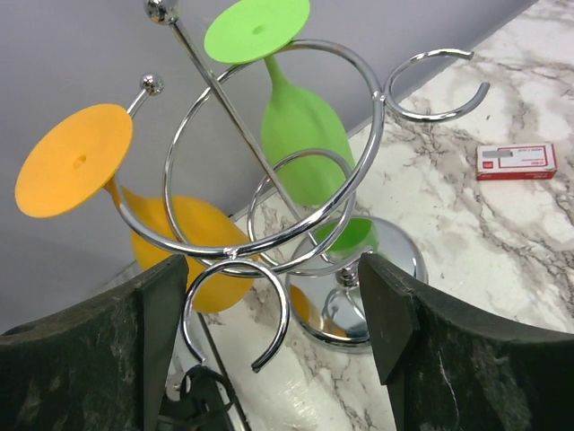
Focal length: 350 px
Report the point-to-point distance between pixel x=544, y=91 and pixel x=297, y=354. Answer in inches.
16.2 inches.
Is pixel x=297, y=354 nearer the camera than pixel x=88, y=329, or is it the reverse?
Pixel x=88, y=329.
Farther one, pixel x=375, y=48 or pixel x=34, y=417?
Pixel x=375, y=48.
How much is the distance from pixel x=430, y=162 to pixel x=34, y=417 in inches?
16.7 inches.
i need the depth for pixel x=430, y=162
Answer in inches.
16.3 inches.
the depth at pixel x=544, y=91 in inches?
16.1 inches.
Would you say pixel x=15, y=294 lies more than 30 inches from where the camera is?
No.
